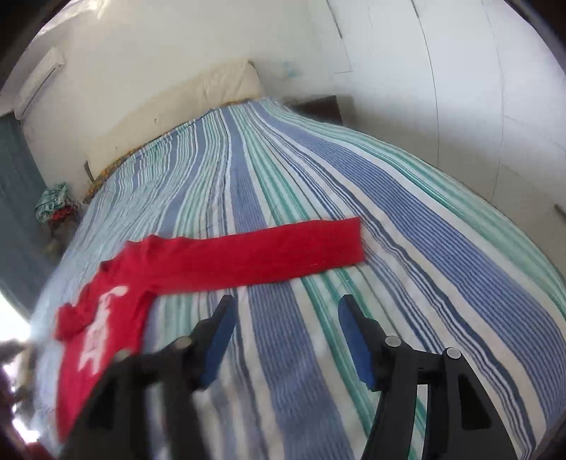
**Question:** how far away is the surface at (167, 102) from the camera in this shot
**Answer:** around 116.9 cm

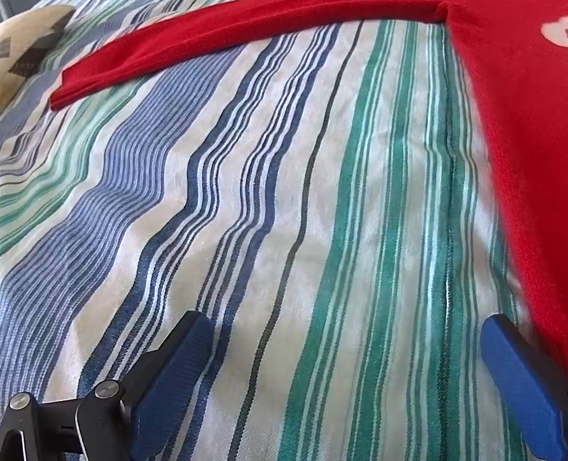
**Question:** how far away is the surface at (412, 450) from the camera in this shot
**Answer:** around 8.4 cm

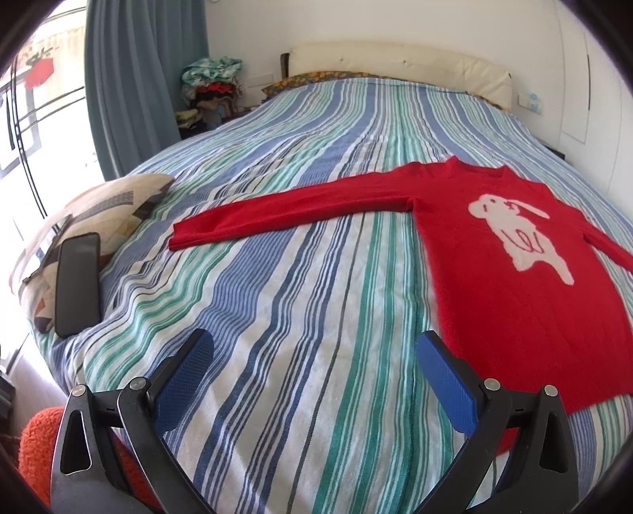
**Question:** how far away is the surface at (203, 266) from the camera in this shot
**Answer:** around 24.9 cm

